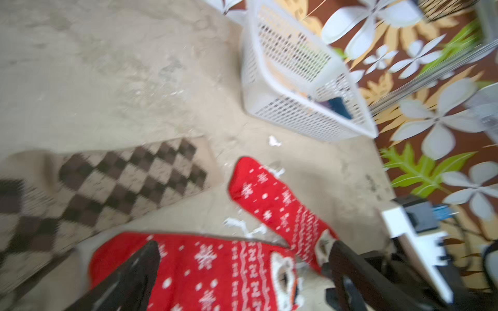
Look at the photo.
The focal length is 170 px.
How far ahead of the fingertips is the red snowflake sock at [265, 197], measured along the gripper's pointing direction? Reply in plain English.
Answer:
Projected onto the approach axis, the distance from the fingertips to the red snowflake sock at [265, 197] comes to 15.7 centimetres.
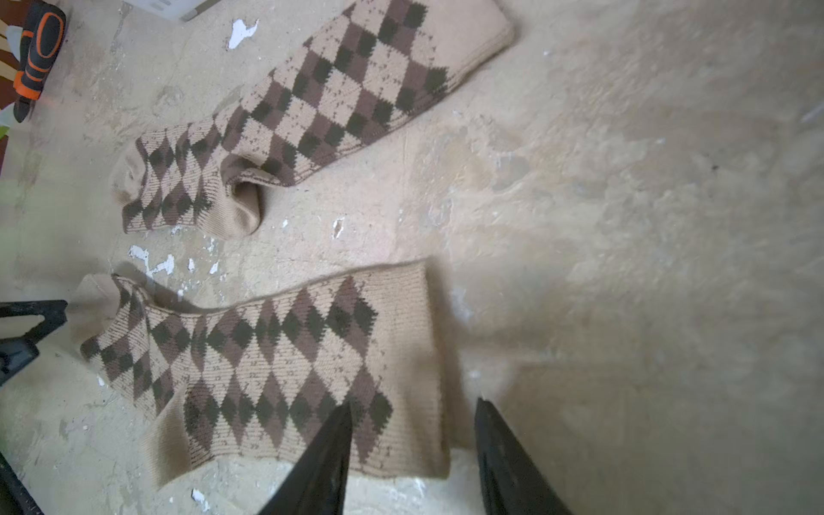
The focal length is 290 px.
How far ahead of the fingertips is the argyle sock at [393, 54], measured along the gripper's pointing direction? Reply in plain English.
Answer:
Projected onto the approach axis, the distance from the fingertips to the argyle sock at [393, 54] comes to 10.5 centimetres.
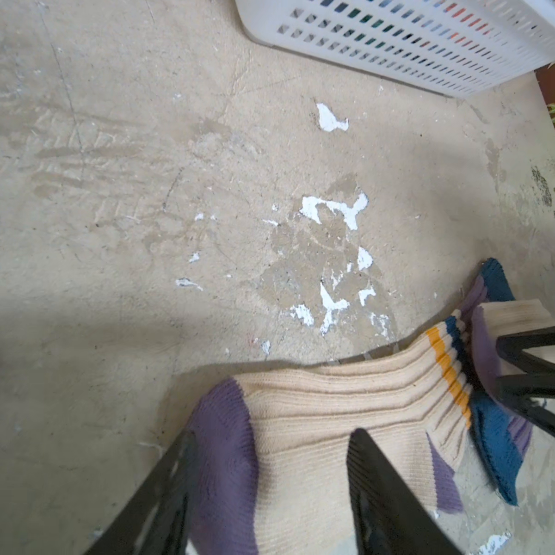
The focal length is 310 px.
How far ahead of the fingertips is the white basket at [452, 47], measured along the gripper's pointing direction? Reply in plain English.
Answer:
Projected onto the approach axis, the distance from the fingertips to the white basket comes to 20.7 centimetres.
